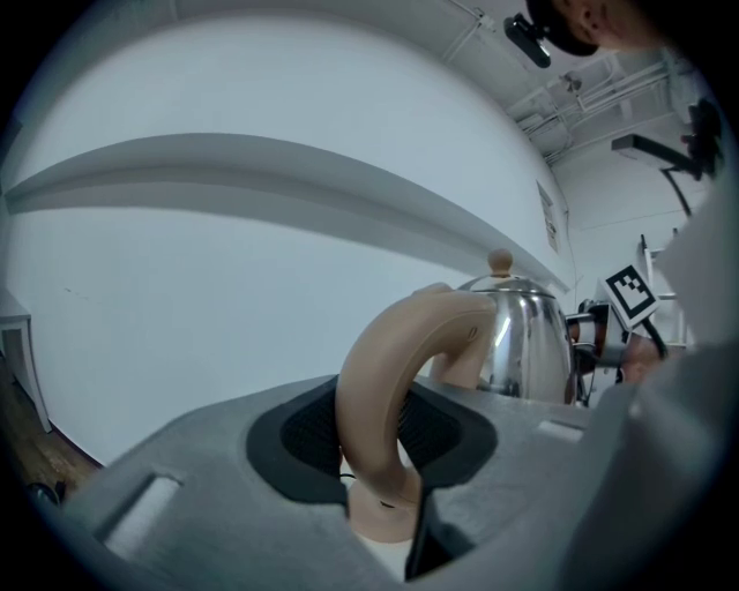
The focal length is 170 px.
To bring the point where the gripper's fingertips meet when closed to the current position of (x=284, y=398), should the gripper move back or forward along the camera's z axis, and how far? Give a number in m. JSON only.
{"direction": "back", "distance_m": 0.039}

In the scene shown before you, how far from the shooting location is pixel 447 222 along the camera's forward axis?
23.38 inches

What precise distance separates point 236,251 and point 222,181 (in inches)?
9.39

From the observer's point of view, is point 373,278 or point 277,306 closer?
point 277,306

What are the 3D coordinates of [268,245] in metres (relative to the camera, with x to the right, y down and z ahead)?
(-0.281, -0.136, 0.435)

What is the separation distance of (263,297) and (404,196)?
502mm

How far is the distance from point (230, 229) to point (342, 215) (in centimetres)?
33.3

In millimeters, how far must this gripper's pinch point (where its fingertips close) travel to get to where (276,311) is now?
420

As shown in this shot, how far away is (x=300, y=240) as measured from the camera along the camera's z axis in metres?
0.468

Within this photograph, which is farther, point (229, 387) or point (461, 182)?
point (461, 182)

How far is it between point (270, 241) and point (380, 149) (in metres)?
0.389

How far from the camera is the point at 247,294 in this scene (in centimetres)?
41.2

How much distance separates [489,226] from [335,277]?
0.583 metres

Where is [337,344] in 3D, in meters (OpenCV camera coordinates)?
(-0.095, 0.148, 0.495)

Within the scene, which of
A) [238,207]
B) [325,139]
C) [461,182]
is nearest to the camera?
[325,139]

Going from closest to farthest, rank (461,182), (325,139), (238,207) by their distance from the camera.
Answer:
1. (325,139)
2. (238,207)
3. (461,182)

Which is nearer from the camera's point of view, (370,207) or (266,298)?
(266,298)

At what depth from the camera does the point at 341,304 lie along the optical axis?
1.654 ft

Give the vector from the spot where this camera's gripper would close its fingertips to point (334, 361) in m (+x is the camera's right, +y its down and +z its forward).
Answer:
(-0.113, 0.147, 0.378)

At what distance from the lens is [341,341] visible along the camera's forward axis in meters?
0.499

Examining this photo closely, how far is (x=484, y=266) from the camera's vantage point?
2.476 ft

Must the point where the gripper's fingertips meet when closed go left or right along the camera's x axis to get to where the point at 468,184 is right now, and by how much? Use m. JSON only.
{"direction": "right", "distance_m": 0.339}

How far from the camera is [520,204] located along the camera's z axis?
2.242ft

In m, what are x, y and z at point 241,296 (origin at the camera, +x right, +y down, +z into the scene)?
(-0.342, 0.005, 0.405)

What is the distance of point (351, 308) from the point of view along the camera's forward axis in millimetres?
514

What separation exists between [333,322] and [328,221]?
1.002ft

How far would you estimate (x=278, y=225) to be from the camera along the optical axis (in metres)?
0.446
